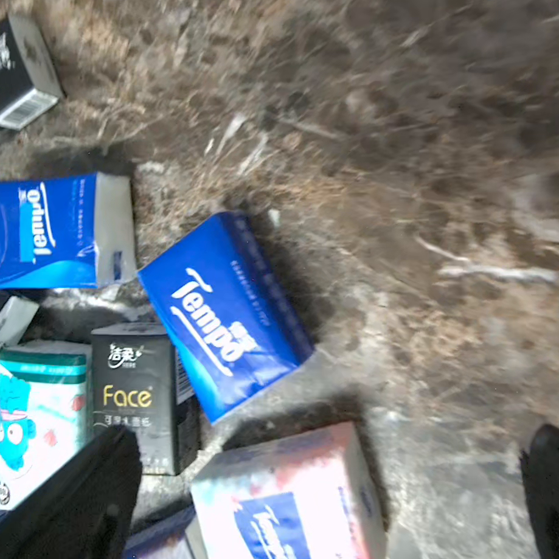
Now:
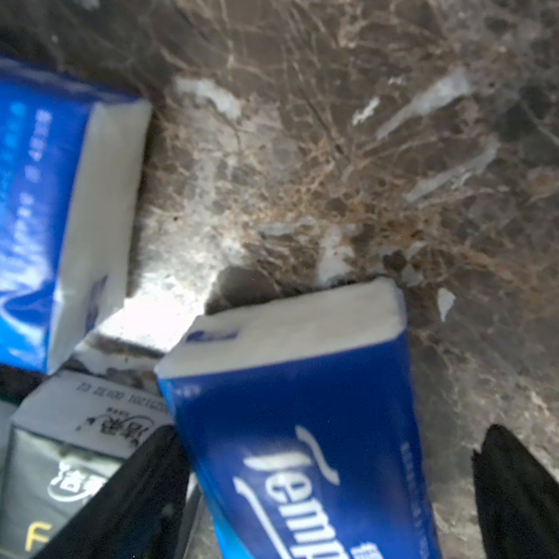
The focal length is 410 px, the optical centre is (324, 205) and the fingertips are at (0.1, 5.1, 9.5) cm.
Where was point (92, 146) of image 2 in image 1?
[99, 188]
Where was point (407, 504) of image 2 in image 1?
[244, 291]
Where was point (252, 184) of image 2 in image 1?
[176, 196]
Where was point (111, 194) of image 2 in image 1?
[115, 212]
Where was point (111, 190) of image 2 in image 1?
[114, 210]
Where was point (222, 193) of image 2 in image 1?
[165, 206]
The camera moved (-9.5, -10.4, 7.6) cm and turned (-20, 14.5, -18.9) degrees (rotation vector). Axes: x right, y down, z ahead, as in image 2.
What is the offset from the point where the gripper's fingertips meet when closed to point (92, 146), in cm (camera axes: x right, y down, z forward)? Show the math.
Match in image 1: (99, 188)
Lens distortion: small
Corrected for the turn = (99, 188) rotated by (20, -14.5, 18.9) degrees = (-51, -107)
Disparity in y = -107 - 146 = -253 px
Pixels from centre = -107 - 205 = -312 px
Depth = (focal length · move down - pixels from centre · move ahead) / disparity = (410 · (-10.4) - (-312) · 7.6) / (-253) = (-4264 - (-2371.2)) / (-253) = -1892.8 / (-253) = 7.5 cm
Right of the camera = (x - centre x) · depth / focal length = (92 - 324) · 7.5 / 410 = -4.2 cm
Down from the camera = (y - centre y) · depth / focal length = (146 - 205) · 7.5 / 410 = -1.1 cm
From the fingertips = (right, down, depth) - fingertips = (-4.2, -1.1, 7.5) - (0.1, 5.1, 9.5) = (-4.3, -6.2, -2.0) cm
Would closing now pinch that exact spot? no
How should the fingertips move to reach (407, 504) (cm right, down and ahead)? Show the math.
Match in image 1: (244, 291)
Lens distortion: small
Corrected for the turn = (244, 291) rotated by (20, -14.5, 18.9) degrees = (127, 97)
Disparity in y = 97 - 504 = -407 px
Pixels from centre = 97 - 205 = -108 px
Depth = (focal length · move down - pixels from centre · move ahead) / disparity = (410 · (-10.4) - (-108) · 7.6) / (-407) = (-4264 - (-820.8)) / (-407) = -3443.2 / (-407) = 8.5 cm
Right of the camera ≈ 1.7 cm
Down from the camera ≈ 5.8 cm
From the fingertips = (right, down, depth) - fingertips = (1.7, 5.8, 8.5) - (0.1, 5.1, 9.5) = (1.6, 0.7, -1.0) cm
Would closing now pinch that exact spot? yes
